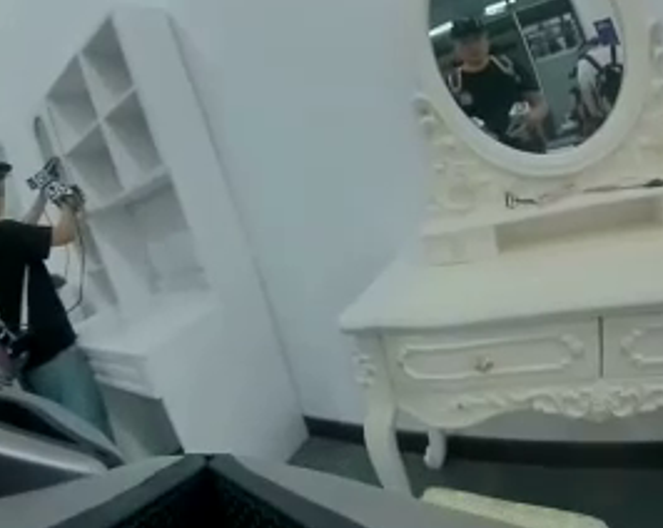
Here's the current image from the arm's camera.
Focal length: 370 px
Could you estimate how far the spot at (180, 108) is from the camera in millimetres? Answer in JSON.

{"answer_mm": 1141}

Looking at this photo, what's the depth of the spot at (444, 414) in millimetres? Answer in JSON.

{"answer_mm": 731}

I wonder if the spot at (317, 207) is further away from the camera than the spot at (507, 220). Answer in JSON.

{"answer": true}

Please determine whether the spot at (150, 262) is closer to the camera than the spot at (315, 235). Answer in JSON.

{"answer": false}

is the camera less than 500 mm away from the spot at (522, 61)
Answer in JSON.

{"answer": false}

